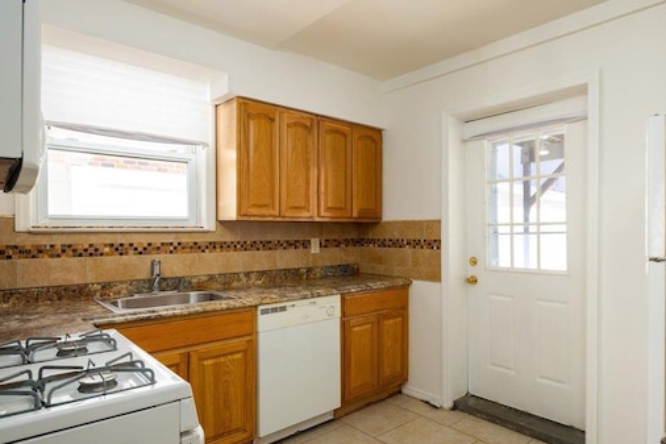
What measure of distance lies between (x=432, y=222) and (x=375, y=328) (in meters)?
0.89

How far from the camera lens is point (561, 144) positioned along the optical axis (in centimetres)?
270

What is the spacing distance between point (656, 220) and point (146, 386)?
5.46ft

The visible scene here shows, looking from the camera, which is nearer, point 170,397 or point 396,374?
point 170,397

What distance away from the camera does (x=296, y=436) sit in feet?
8.85

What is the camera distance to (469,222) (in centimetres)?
320

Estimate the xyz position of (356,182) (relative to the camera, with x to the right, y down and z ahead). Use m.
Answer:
(0.19, -0.31, 3.44)

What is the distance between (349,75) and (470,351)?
2.31 meters

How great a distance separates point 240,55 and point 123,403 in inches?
91.6

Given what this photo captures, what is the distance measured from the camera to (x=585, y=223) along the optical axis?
257cm

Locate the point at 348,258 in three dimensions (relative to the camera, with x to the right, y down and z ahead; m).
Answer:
(0.14, 0.32, 3.76)

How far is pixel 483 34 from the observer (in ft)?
9.00

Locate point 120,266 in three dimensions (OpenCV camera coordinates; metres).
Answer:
(-1.25, 0.27, 2.65)

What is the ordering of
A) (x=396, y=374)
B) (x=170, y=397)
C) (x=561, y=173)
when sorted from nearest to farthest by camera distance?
(x=170, y=397) → (x=561, y=173) → (x=396, y=374)

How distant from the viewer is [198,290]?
9.35ft

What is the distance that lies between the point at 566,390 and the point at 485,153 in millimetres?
1681

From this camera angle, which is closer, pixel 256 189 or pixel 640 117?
pixel 640 117

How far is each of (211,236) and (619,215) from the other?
2.48m

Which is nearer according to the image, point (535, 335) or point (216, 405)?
point (216, 405)

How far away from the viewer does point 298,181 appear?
3109 millimetres

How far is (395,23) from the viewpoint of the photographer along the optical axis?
8.61 ft

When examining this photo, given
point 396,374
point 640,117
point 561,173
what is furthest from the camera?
point 396,374

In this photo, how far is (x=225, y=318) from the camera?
2.37m
